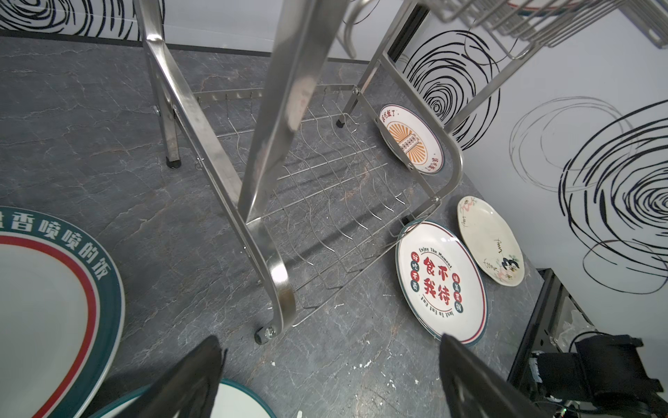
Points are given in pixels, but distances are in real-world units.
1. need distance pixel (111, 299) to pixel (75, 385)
Roughly 58 mm in a straight line.
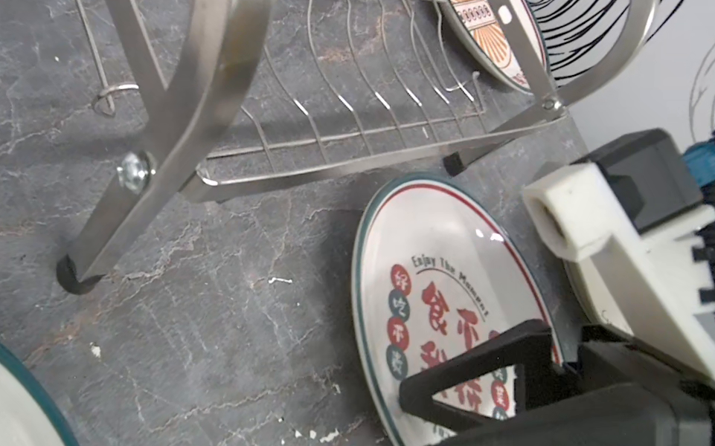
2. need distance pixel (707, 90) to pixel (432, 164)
Roughly 425 mm in a straight line.
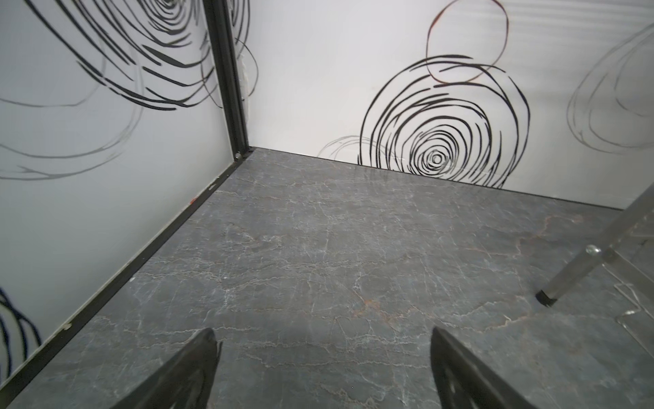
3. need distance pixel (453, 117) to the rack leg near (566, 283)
Roughly 310 mm in a straight line.
